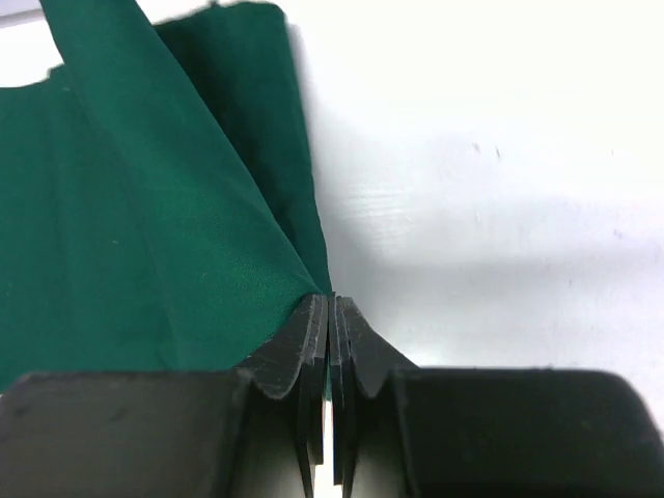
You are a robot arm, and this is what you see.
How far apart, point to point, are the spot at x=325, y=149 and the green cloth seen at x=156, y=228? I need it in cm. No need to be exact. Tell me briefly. The spot at x=325, y=149 and the green cloth seen at x=156, y=228 are 15 cm apart.
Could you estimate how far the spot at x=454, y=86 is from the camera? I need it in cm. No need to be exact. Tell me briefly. From the viewpoint of this photo, the spot at x=454, y=86 is 31 cm away.
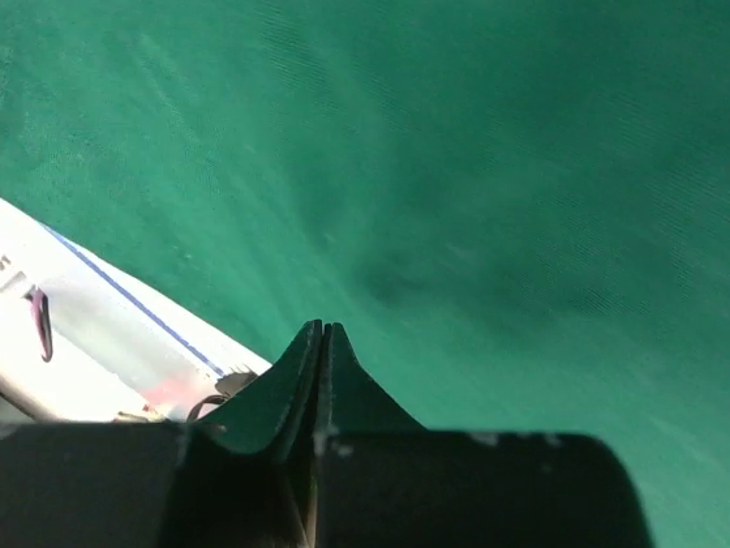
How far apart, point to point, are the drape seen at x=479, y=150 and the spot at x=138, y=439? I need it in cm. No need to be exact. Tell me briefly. The drape seen at x=479, y=150 and the spot at x=138, y=439 are 9 cm apart.
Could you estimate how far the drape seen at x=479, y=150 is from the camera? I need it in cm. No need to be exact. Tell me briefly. From the viewpoint of this photo, the drape seen at x=479, y=150 is 10 cm away.
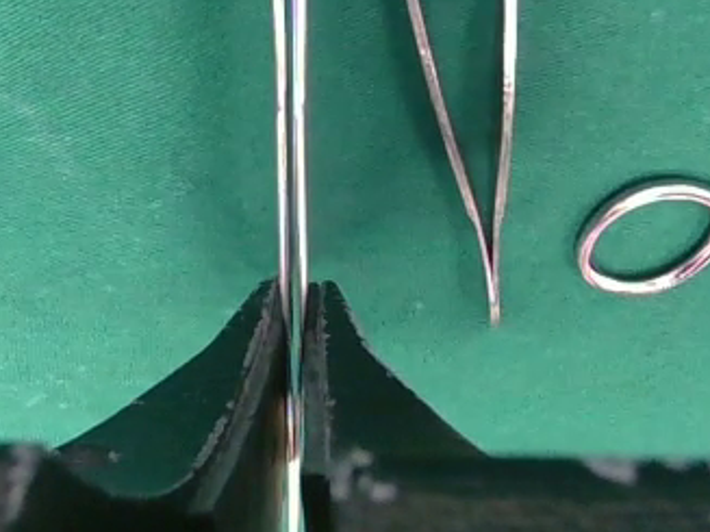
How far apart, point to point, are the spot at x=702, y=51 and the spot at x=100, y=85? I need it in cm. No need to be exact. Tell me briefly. The spot at x=702, y=51 and the spot at x=100, y=85 are 9 cm apart.
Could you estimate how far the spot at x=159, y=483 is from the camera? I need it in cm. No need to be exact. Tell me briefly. From the viewpoint of this photo, the spot at x=159, y=483 is 7 cm away.
